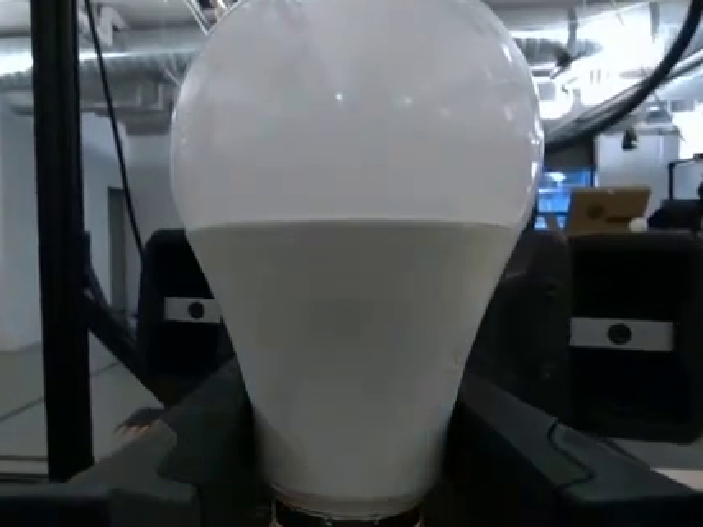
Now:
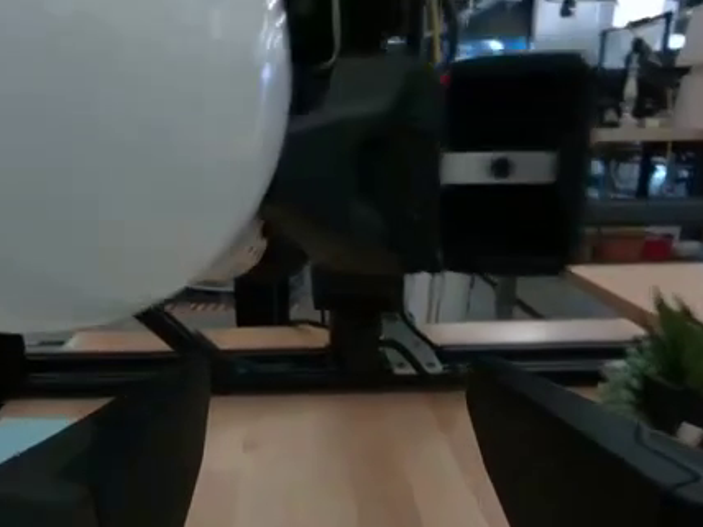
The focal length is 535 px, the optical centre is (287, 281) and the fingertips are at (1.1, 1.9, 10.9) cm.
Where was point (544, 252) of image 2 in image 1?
[672, 418]
